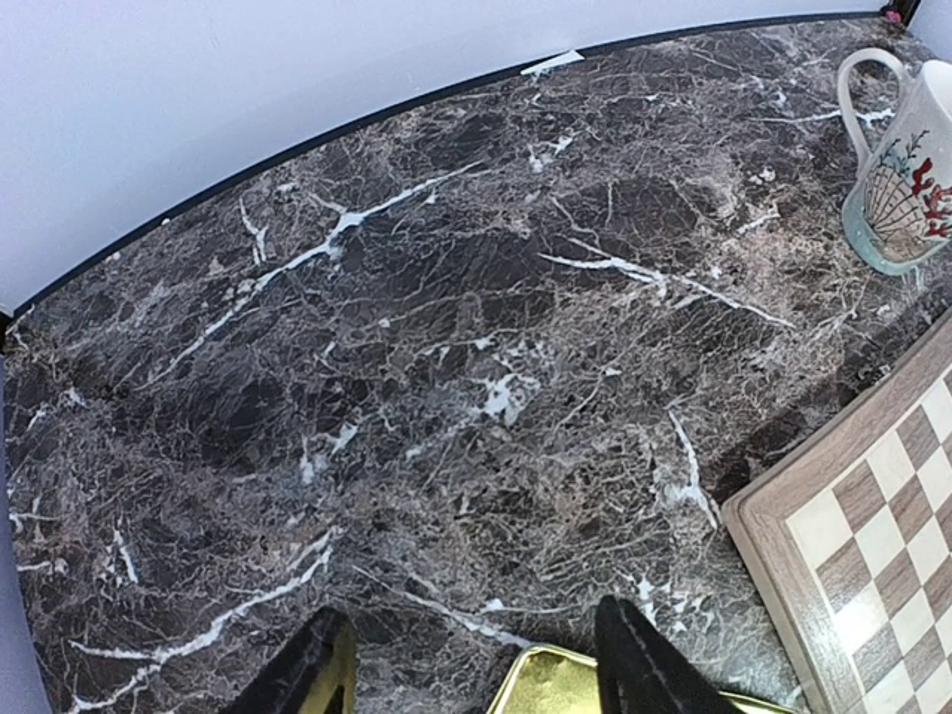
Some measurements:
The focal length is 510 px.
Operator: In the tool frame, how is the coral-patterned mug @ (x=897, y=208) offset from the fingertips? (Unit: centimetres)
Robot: 27.3 cm to the right, 7.9 cm up and 19.0 cm forward
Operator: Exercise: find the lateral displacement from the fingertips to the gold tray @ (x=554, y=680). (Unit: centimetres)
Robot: 4.4 cm to the right
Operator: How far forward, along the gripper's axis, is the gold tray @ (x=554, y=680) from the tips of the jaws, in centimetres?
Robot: 7.5 cm
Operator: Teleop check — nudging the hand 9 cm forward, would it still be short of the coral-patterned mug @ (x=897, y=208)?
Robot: yep
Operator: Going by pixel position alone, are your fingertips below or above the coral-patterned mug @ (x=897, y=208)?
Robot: below
